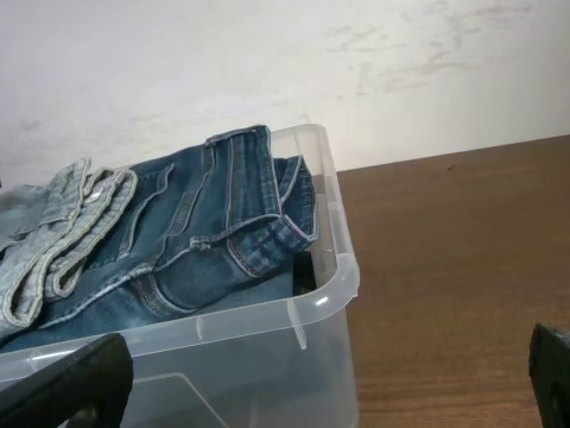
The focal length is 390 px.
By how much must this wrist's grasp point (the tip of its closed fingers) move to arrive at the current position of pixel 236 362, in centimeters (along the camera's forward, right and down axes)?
(12.5, -3.4, 4.9)

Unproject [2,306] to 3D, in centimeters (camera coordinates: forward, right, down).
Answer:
(23.2, -16.1, 5.3)

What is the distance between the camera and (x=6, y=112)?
2.186 ft

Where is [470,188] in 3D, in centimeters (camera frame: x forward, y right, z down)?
(48.6, 24.3, -3.3)

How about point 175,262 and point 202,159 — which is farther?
point 202,159

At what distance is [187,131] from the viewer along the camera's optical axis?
2.100ft

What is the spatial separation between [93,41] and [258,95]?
255 millimetres

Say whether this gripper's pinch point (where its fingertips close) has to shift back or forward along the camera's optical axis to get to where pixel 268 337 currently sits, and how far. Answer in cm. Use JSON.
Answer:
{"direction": "forward", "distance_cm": 11.3}

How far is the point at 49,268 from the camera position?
10.41 inches

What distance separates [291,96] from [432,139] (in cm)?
23.0

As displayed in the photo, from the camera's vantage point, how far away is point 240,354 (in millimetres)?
216

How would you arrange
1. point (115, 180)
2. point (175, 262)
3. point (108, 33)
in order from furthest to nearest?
1. point (108, 33)
2. point (115, 180)
3. point (175, 262)

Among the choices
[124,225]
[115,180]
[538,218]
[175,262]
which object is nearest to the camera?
[175,262]

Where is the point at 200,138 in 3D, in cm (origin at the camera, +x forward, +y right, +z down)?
(64.3, -13.8, -12.4)

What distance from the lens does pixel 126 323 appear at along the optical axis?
232 mm

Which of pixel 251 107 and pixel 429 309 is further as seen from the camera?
pixel 251 107

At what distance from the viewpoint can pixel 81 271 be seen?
0.890 feet

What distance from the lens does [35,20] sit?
0.587m

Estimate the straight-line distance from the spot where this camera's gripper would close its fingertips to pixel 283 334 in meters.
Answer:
0.116

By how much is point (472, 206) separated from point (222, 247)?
33.9 cm

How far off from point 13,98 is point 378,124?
589 millimetres

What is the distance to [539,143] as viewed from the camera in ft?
1.796

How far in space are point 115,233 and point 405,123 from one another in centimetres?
44.7

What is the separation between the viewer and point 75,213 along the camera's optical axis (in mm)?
331

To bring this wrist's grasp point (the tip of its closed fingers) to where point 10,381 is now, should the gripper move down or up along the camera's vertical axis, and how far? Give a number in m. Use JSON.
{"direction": "down", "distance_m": 0.041}

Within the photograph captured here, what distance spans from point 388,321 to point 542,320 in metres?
0.120

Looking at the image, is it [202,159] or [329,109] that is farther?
[329,109]
